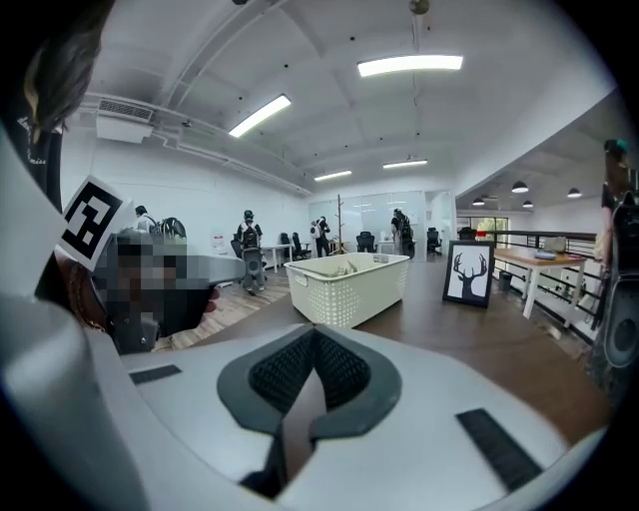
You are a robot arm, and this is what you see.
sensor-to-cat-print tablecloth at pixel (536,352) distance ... no cat-print tablecloth in view
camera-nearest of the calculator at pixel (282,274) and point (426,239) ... not in the image
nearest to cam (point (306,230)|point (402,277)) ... point (402,277)
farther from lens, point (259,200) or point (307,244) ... point (307,244)
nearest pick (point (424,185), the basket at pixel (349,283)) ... the basket at pixel (349,283)
